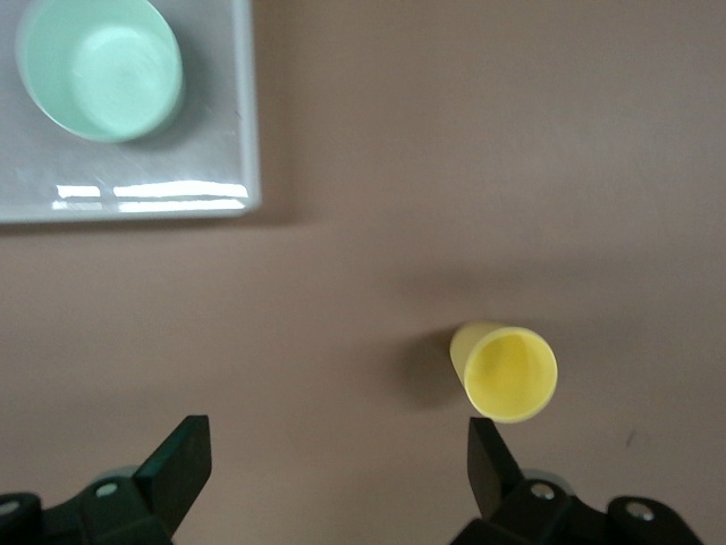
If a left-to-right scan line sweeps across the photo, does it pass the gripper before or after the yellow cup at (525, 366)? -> Before
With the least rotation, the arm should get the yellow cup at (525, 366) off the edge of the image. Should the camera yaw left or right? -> Left
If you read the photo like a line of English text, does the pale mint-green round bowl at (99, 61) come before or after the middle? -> Before
